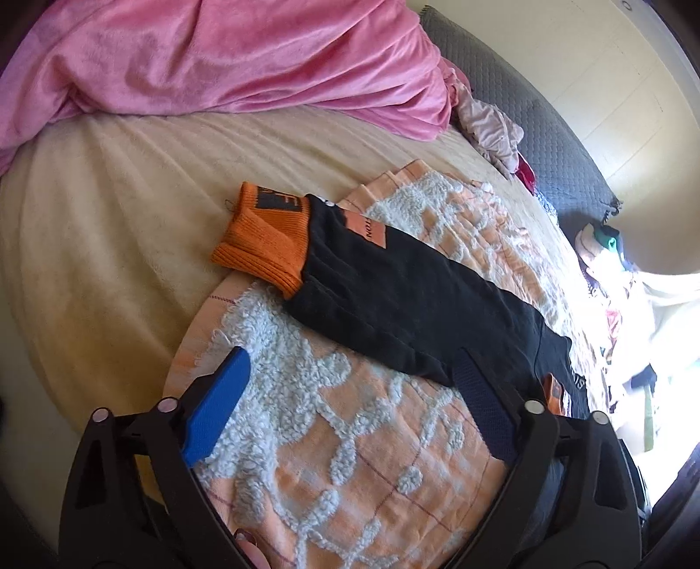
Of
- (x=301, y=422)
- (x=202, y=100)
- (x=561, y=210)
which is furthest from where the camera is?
(x=561, y=210)

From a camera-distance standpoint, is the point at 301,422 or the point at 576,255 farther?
the point at 576,255

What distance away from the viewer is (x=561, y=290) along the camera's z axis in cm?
59.7

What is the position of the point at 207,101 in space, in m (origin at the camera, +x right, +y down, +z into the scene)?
(-0.140, -0.174, 0.196)

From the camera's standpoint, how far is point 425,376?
0.17m

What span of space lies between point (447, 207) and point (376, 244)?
17.0 centimetres

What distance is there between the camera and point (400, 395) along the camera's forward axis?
6.06 inches

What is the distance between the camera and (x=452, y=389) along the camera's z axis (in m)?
0.18

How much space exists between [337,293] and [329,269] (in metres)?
0.02

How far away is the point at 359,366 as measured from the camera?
0.492 feet

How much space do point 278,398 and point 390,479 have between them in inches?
3.22

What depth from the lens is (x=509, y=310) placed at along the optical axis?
0.890ft

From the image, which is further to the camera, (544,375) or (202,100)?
(544,375)

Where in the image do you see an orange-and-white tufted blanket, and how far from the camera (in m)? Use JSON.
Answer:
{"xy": [358, 460], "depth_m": 0.122}

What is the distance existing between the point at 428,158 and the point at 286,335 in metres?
0.45

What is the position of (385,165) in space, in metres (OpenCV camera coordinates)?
(0.048, -0.147, 0.328)

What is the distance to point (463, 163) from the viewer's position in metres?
0.62

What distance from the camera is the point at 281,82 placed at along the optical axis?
217 millimetres
